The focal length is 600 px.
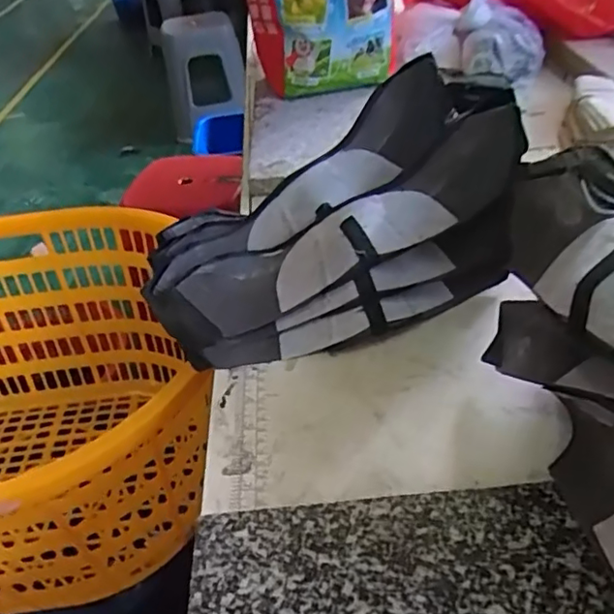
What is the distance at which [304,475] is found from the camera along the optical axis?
40.3cm

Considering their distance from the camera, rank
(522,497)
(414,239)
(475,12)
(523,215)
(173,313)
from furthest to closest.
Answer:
(475,12) > (173,313) > (414,239) > (523,215) > (522,497)

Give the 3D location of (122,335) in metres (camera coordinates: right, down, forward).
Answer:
(-0.285, 0.044, 0.923)

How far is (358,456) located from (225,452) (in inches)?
3.72

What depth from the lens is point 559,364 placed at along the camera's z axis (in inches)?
14.54

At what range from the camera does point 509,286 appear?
50.9 centimetres

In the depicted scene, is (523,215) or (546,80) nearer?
(523,215)

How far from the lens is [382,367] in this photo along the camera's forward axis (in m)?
0.46

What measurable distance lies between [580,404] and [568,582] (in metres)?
0.10

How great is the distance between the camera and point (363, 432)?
1.402 ft

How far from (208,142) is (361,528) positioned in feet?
5.45

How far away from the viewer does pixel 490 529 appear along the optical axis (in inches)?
13.37

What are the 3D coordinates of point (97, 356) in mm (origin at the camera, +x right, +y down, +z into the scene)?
(-330, 78, 940)

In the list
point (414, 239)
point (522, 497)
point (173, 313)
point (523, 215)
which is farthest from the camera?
point (173, 313)

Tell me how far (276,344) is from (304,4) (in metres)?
0.70

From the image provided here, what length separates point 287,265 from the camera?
49.3 cm

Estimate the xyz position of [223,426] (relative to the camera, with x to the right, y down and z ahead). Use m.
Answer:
(-0.062, 0.089, 0.443)

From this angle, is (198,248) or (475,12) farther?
(475,12)

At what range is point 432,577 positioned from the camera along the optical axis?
0.32 metres

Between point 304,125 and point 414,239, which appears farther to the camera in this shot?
point 304,125

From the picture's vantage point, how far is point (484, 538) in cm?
33.6

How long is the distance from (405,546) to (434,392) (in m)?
0.14

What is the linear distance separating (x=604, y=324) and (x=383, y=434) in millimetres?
193
